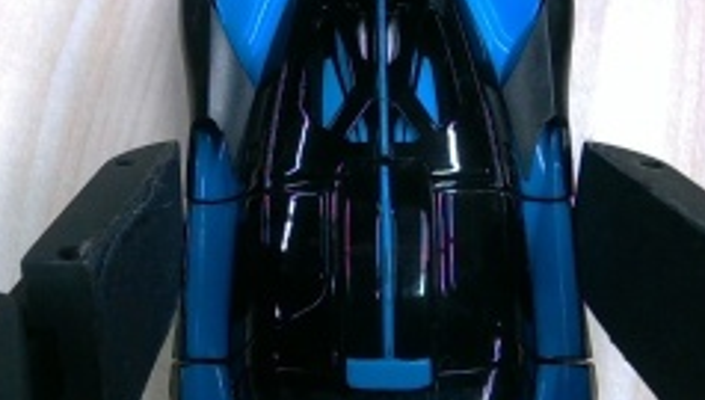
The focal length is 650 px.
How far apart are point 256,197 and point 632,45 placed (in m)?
0.09

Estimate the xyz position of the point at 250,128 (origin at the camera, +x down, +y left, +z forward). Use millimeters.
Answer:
(-10, 14, 88)

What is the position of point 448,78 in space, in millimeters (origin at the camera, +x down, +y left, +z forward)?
(-17, -13, 88)

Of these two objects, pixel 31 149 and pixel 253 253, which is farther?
pixel 31 149

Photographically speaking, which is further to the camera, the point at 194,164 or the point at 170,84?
the point at 170,84

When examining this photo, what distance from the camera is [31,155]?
126mm

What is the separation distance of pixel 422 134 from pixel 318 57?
0.70 inches

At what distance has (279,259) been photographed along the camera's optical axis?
85 millimetres

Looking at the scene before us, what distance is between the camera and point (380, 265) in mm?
83

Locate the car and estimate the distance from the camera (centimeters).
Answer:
[383,84], 8.6 centimeters

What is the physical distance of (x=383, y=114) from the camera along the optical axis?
0.09 metres

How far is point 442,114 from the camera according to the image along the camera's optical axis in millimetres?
87

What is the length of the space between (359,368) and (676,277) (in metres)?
0.04

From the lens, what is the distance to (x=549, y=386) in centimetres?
8.8

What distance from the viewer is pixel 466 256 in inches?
3.37

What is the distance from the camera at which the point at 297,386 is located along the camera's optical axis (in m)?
0.08

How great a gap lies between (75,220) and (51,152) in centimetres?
6.4
